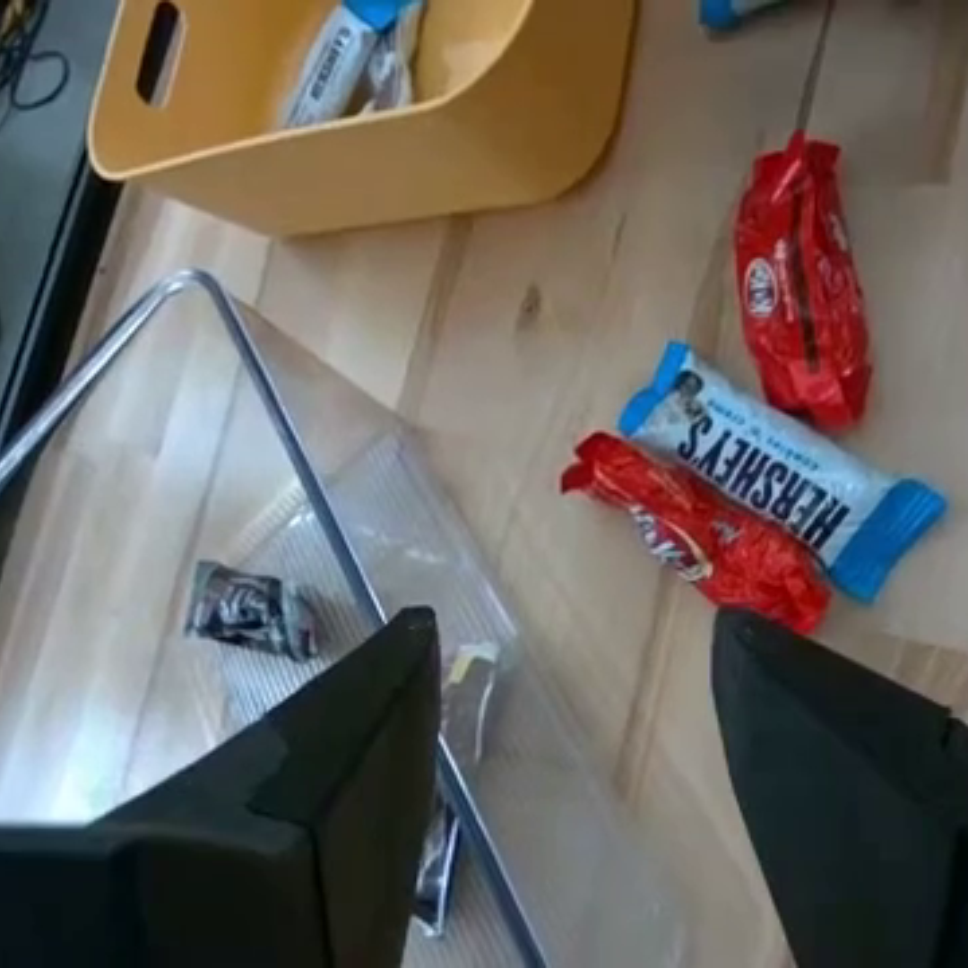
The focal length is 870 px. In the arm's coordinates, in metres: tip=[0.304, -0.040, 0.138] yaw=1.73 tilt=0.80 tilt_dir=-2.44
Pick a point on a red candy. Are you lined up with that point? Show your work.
Red candy: at (746, 563)
Spot straight below the gripper: (800, 709)
Offset right in the image ≈ -0.007 m
Offset up in the image ≈ 0.038 m
Image right, in the arm's axes = (cos(yaw), sin(yaw)) = (cos(1.73), sin(1.73)) = (-0.159, 0.987)
Image up, in the arm's axes = (-sin(yaw), cos(yaw)) = (-0.987, -0.159)
Move = offset right × image right + offset up × image up = -0.007 × (-0.159, 0.987) + 0.038 × (-0.987, -0.159) = (-0.036, -0.013) m
New position = tip + move = (0.304, -0.040) + (-0.036, -0.013) = (0.268, -0.053) m
Distance to move = √((-0.036)² + (-0.013)²) = 0.038 m
Lined up (within 0.02 m)? 0.038 ≥ 0.02, so no
